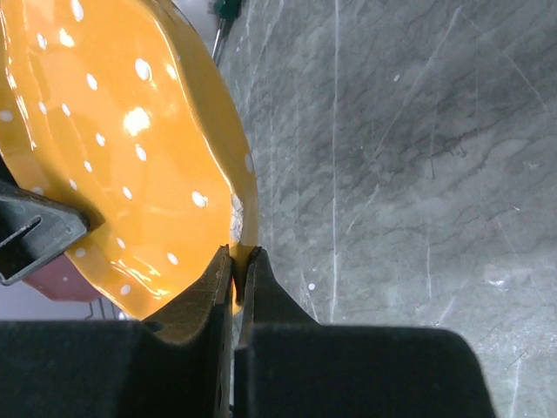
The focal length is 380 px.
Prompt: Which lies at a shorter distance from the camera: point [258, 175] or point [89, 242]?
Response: point [89, 242]

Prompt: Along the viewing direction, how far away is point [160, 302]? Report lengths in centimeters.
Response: 21.2

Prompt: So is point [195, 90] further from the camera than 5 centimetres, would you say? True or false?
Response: True.

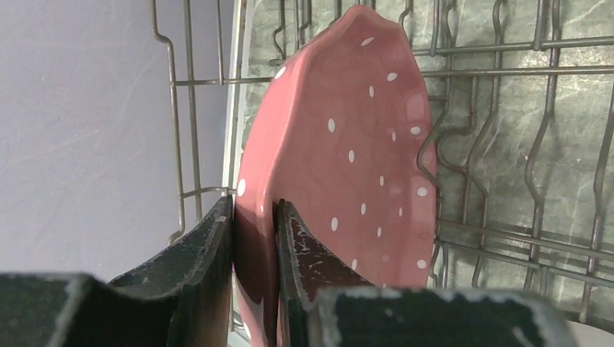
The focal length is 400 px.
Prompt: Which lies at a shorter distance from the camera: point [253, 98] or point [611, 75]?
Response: point [611, 75]

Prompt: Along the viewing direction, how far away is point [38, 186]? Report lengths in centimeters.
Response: 32.1

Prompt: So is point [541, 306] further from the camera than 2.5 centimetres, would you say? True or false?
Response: True.

